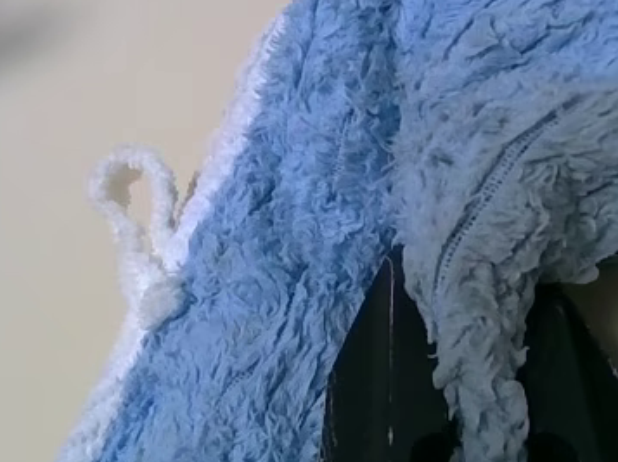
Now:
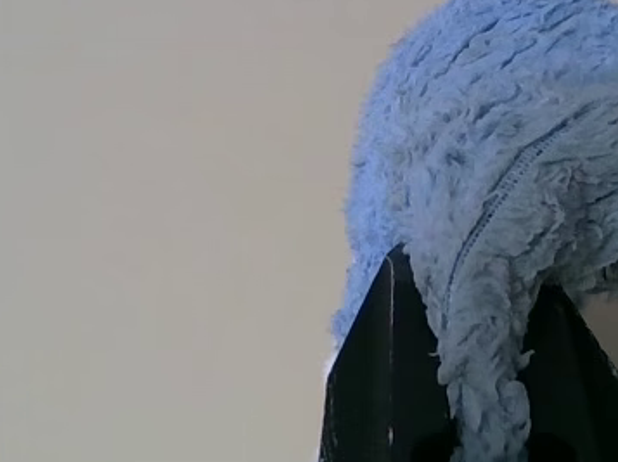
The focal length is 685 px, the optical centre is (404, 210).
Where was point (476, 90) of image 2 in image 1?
moved
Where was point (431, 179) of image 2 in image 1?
moved
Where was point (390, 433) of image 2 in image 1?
on the gripper
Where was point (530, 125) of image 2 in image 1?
moved
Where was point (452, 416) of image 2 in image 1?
on the gripper
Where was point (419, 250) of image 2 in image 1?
moved
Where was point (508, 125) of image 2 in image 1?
moved
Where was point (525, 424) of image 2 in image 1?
on the gripper
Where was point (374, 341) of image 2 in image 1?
on the gripper
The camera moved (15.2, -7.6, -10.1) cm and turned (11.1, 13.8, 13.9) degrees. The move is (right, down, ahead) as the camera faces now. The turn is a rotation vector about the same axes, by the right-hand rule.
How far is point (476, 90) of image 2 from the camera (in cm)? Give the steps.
In image 1: it moved, so can't triangulate
Estimated depth ≈ 11.2 cm
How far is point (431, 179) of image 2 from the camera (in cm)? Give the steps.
In image 1: it moved, so can't triangulate
Estimated depth ≈ 10.8 cm
